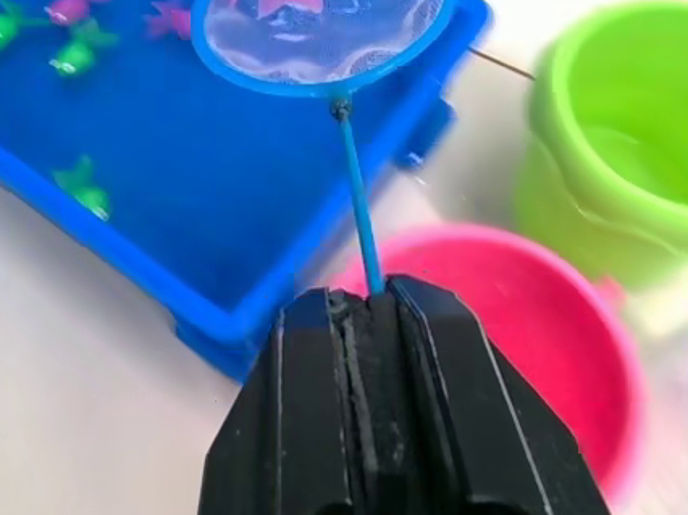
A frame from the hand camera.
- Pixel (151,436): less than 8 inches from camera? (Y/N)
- N
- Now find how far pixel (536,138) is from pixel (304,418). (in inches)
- The vector from pixel (304,418) to pixel (536,138) has a length of 8.7 inches.
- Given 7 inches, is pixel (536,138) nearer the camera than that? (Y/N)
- N
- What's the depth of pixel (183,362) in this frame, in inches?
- Pixel (183,362) appears at a camera distance of 11.4 inches.
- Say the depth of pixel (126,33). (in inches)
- The depth of pixel (126,33) is 13.6 inches.
